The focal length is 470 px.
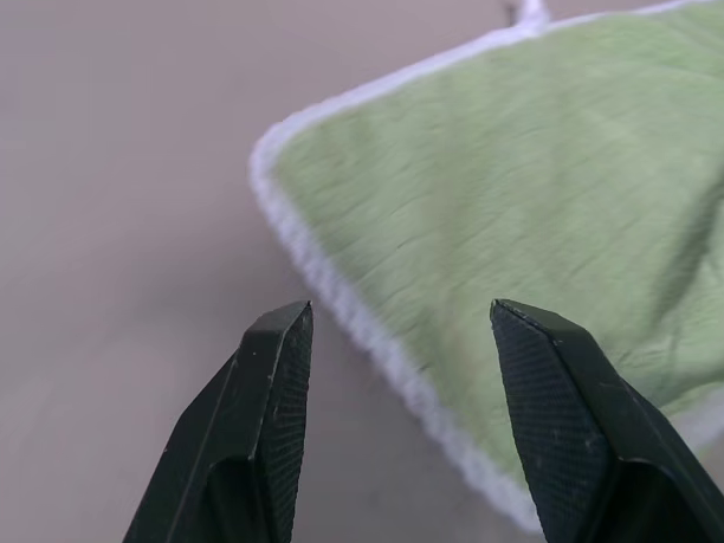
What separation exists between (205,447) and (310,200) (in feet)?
0.323

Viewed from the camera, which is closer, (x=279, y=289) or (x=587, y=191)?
(x=279, y=289)

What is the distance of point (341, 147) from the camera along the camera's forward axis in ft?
0.527

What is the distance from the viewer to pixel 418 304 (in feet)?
0.454

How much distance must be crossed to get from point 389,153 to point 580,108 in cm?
10.8

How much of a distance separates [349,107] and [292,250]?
64 mm

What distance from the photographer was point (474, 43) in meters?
0.216

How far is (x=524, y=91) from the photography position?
0.207 metres

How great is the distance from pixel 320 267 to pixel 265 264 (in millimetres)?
17

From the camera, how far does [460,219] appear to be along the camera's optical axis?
0.523 feet

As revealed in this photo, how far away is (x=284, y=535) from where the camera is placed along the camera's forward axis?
7.1cm

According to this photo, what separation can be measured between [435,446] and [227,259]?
7.9cm

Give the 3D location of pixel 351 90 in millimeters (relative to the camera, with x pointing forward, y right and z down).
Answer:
(177, -4, -69)

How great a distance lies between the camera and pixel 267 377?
69mm

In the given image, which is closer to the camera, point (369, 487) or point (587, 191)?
point (369, 487)

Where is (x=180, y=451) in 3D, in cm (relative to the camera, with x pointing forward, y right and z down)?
(6.1, -2.4, 2.4)

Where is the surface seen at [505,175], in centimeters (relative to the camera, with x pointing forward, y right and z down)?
(17.6, 5.4, -3.6)

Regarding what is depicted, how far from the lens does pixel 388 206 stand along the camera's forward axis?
15.3cm

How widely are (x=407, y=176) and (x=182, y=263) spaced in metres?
0.079

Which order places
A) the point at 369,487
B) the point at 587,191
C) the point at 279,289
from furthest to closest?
the point at 587,191 → the point at 279,289 → the point at 369,487

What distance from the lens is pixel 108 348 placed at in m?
0.120

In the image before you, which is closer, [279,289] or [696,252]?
[279,289]

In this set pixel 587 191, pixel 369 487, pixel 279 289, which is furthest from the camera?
pixel 587 191
